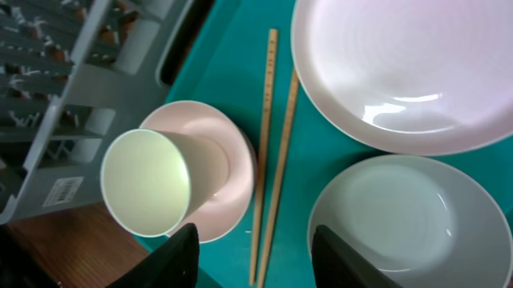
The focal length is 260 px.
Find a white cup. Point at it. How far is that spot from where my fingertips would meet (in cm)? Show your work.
Where the fingertips would meet: at (253, 238), depth: about 9.5 cm
White cup: at (164, 172), depth: about 18.7 cm
Ahead = object depth - fingertip depth = 18.7 - 9.5 = 9.2 cm
Right of the fingertips: about -6.4 cm
Down from the fingertips: about -1.4 cm
Total distance = sqrt(ahead^2 + right^2 + down^2) = sqrt(9.2^2 + (-6.4)^2 + (-1.4)^2) = 11.3 cm
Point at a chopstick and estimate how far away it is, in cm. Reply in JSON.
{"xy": [294, 82], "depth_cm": 22.5}
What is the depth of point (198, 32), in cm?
24.4
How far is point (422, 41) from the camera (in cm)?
19.4
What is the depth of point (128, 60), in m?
0.211
